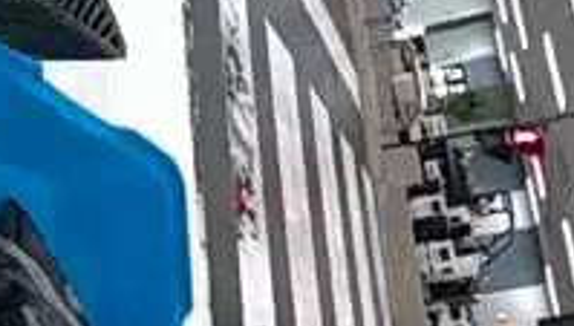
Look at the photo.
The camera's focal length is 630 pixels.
Question: How far would I have to move to get from the surface at (376, 261) to the surface at (425, 4) in a straight line? (in m) Digits only.
Answer: 3.42

Question: how far between the surface at (451, 315) and the surface at (160, 203)
(in m) Digits only.
Answer: 8.84

Question: How far does the surface at (310, 165) lie from the point of view of this shot? (in m) Digits only.
Answer: 4.34

